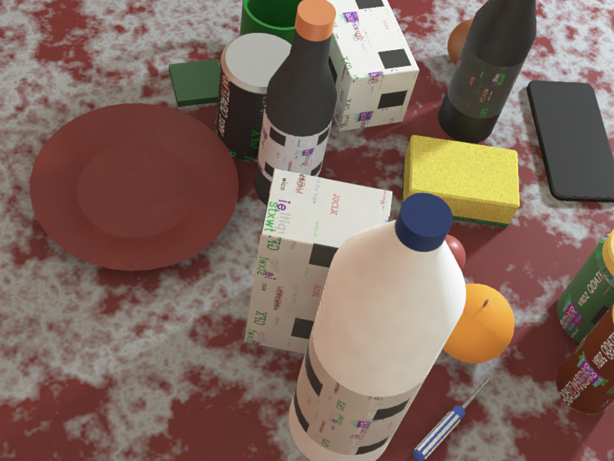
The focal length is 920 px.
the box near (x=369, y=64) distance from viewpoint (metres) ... 0.893
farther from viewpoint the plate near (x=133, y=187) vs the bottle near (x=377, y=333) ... plate
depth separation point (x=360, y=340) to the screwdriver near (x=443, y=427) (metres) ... 0.205
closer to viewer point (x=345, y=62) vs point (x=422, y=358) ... point (x=422, y=358)
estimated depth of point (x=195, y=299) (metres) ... 0.821
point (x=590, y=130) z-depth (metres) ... 0.980
